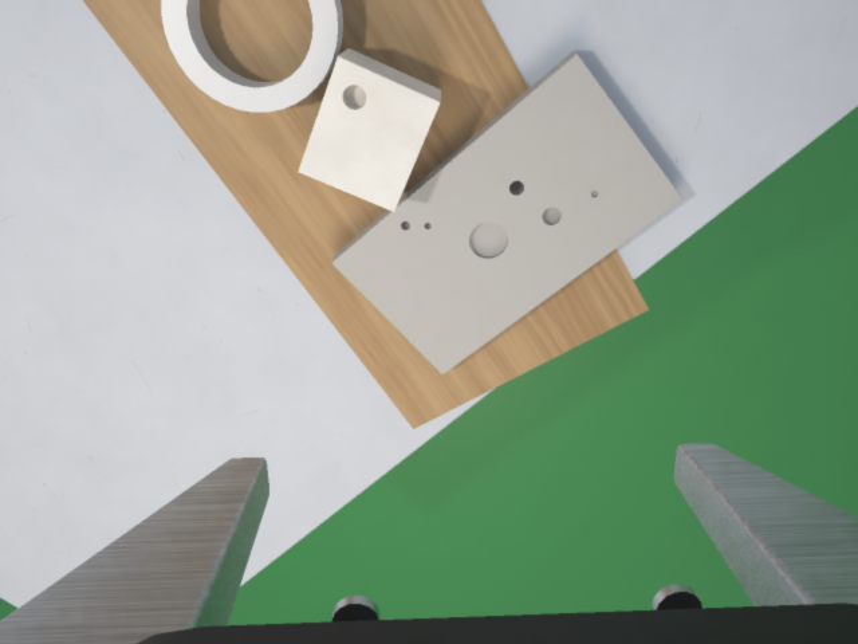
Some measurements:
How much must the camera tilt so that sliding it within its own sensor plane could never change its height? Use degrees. 27 degrees
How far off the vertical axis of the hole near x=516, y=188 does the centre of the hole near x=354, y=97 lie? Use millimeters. 121 millimetres
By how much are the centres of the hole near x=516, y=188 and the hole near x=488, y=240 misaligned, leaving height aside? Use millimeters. 41 millimetres
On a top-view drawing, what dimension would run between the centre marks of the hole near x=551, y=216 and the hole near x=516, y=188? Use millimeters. 32 millimetres
